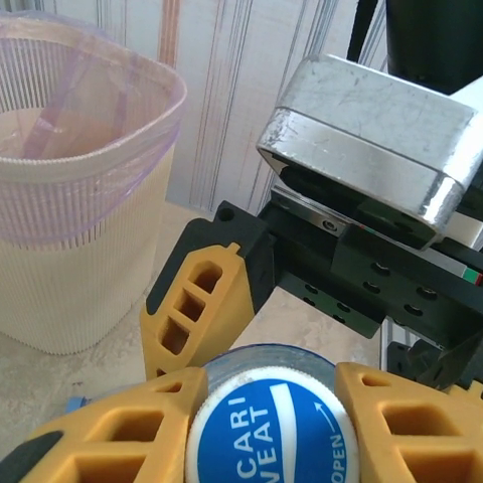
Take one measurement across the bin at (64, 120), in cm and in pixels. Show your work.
Physical span ≈ 38.9 cm
Edges: (66, 20), (66, 352)
Span in pixels = 352 - 20 = 332 px
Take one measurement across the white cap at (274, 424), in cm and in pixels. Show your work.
Physical span ≈ 2.7 cm
Edges: (192, 424), (351, 424)
Span in pixels = 351 - 192 = 159 px
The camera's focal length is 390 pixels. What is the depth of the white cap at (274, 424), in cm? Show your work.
Distance = focal length * physical span / span in pixels = 390 * 2.7 / 159 = 6.6 cm
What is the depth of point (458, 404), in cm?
6.9
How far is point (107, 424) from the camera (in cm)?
6.7
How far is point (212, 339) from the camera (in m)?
0.14
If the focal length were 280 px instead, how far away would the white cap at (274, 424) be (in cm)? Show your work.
Distance = focal length * physical span / span in pixels = 280 * 2.7 / 159 = 4.8 cm
